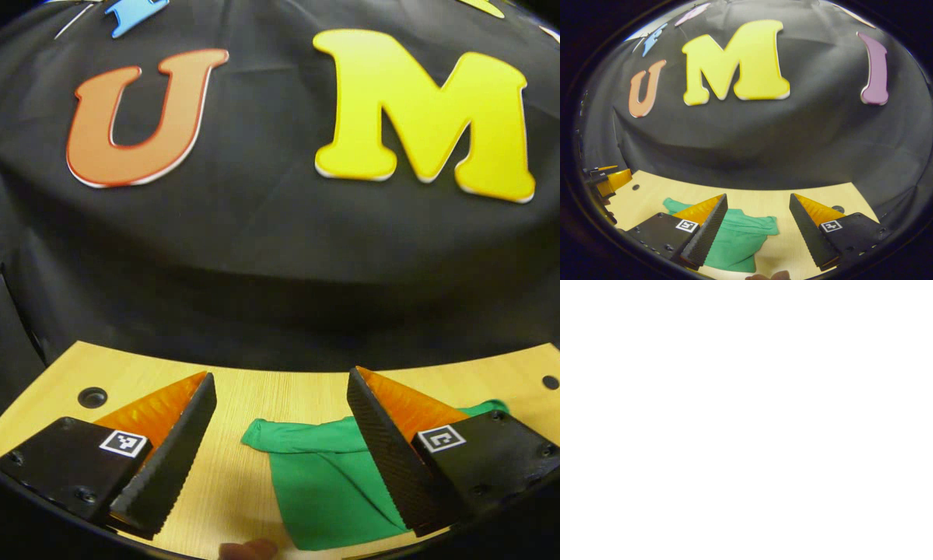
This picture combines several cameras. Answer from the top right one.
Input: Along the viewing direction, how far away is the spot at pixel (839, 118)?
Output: Somewhere near 0.273m.
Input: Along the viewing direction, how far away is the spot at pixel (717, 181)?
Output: Somewhere near 0.496m.
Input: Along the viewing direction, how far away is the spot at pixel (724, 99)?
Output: Somewhere near 0.334m.
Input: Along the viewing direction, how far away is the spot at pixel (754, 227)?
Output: Somewhere near 0.257m.
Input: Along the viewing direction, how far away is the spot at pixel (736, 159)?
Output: Somewhere near 0.417m.
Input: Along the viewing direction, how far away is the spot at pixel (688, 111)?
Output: Somewhere near 0.377m.
